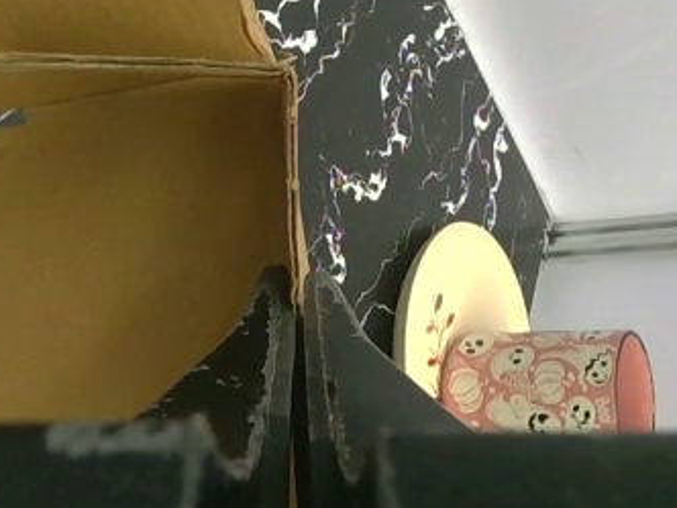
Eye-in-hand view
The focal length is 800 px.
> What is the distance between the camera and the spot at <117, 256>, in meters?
0.183
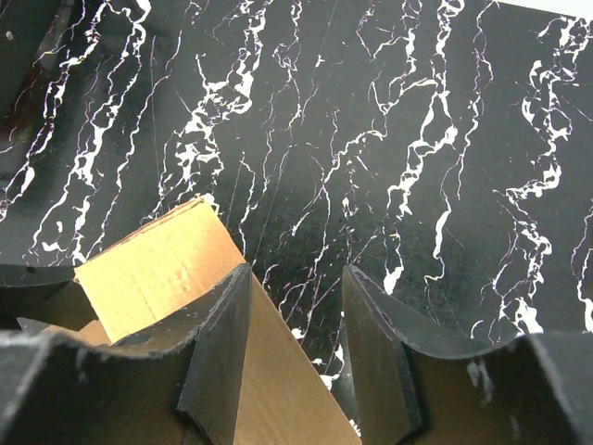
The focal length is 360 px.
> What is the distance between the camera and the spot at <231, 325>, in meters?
0.105
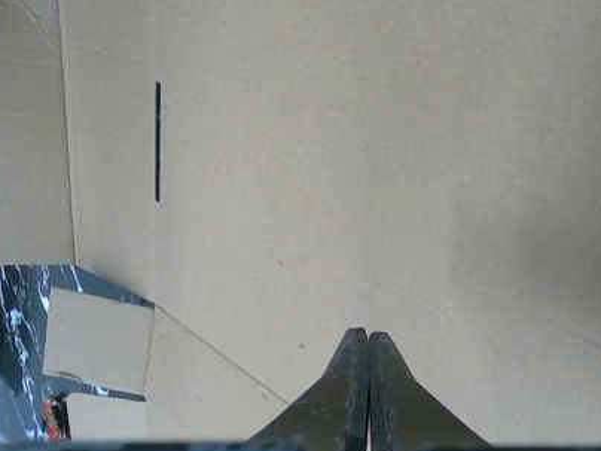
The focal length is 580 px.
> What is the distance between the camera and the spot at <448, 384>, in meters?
0.190
